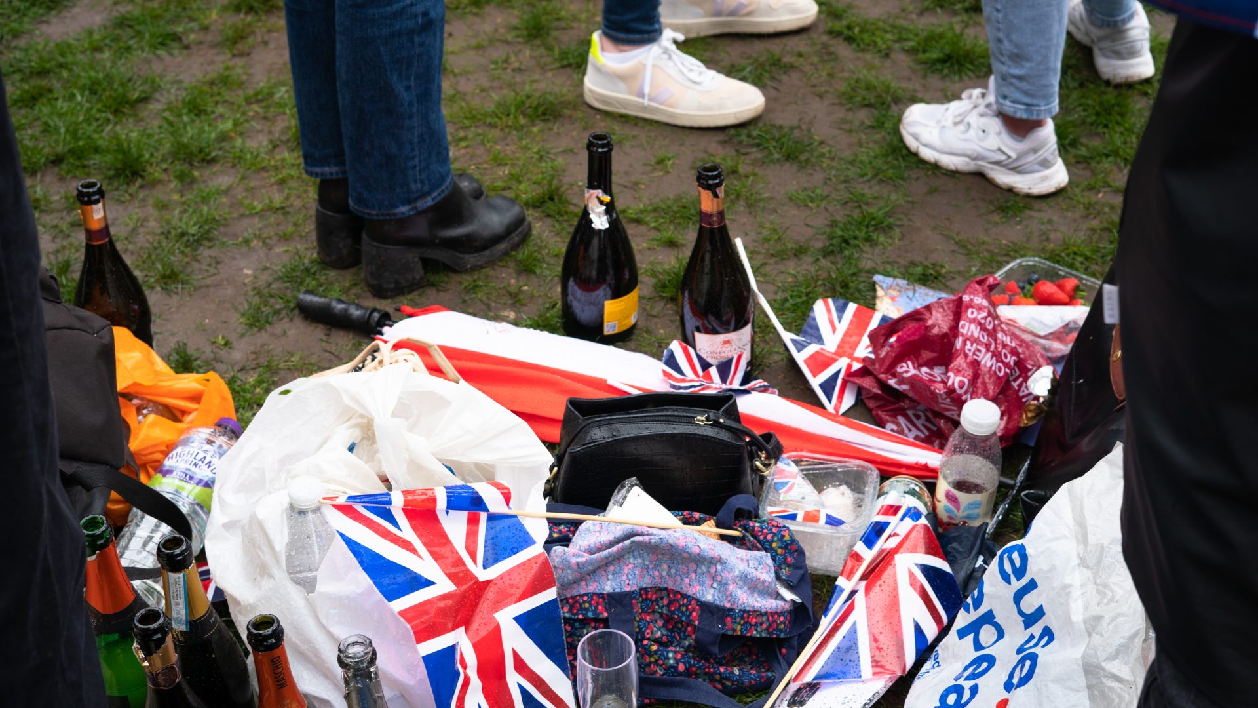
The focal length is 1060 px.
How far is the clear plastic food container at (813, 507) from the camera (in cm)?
224.6
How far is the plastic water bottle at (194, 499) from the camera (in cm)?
217.4
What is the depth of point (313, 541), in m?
1.854
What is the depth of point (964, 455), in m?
2.223
